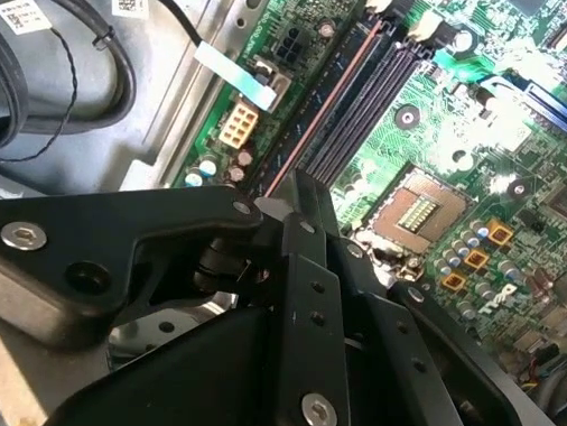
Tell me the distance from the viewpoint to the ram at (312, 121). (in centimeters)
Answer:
17.1 cm
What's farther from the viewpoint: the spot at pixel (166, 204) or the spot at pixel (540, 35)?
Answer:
the spot at pixel (540, 35)
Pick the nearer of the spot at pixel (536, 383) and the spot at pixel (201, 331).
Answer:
the spot at pixel (201, 331)
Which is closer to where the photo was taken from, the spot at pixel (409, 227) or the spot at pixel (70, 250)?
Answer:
the spot at pixel (70, 250)
